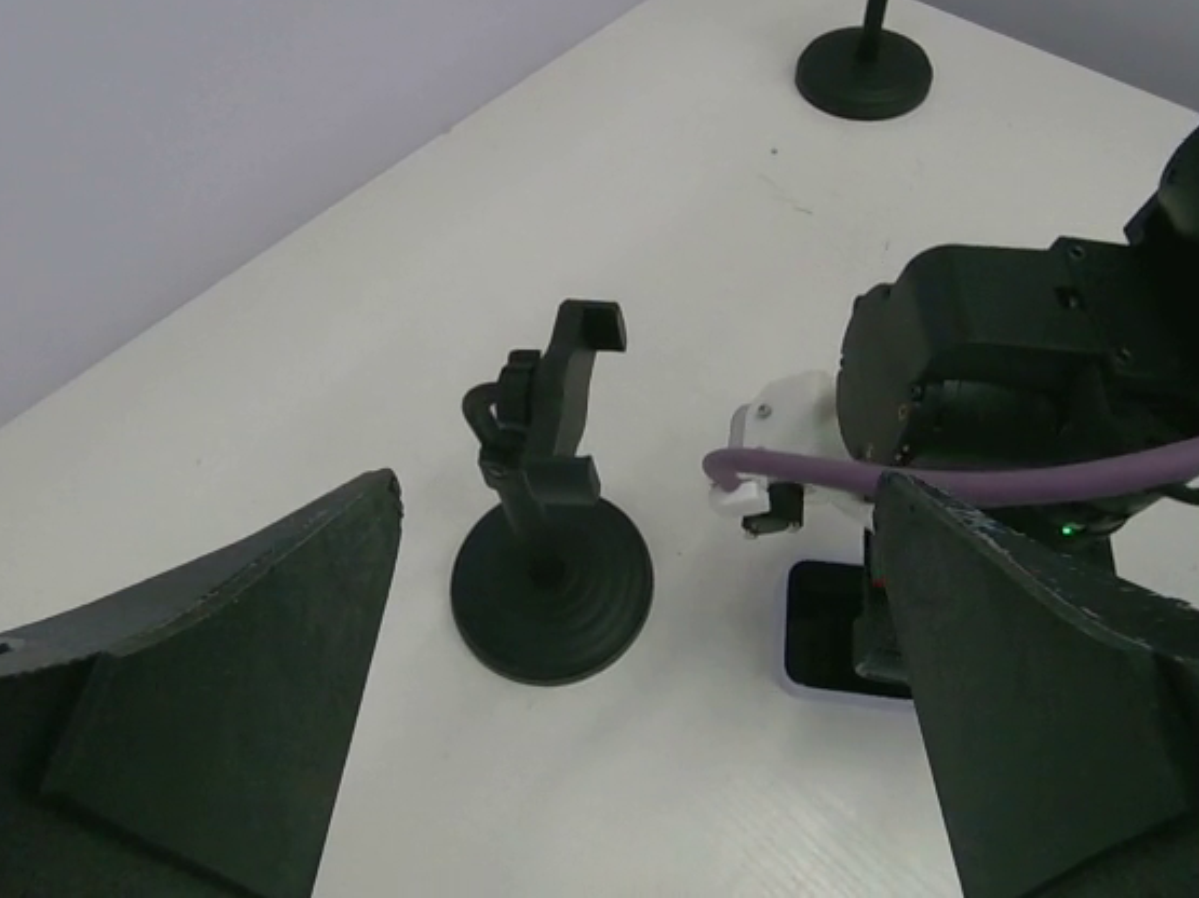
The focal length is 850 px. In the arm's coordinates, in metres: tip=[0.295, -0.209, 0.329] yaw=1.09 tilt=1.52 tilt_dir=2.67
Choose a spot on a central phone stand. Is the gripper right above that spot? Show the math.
Central phone stand: at (556, 573)
Going straight down, the gripper lands at: (671, 821)
Error right in the image: about -0.060 m
Error up in the image: about 0.119 m
Image right, in the arm's axes = (cos(yaw), sin(yaw)) = (cos(1.09), sin(1.09)) = (0.462, 0.887)
Image up, in the arm's axes = (-sin(yaw), cos(yaw)) = (-0.887, 0.462)
Move = error right * image right + error up * image up = -0.060 * (0.462, 0.887) + 0.119 * (-0.887, 0.462) = (-0.133, 0.002) m
New position = tip + move = (0.295, -0.209) + (-0.133, 0.002) = (0.162, -0.207) m
Distance to move = sqrt((-0.133)^2 + 0.002^2) = 0.133 m
Lined up (within 0.02 m)? 0.133 >= 0.02, so no
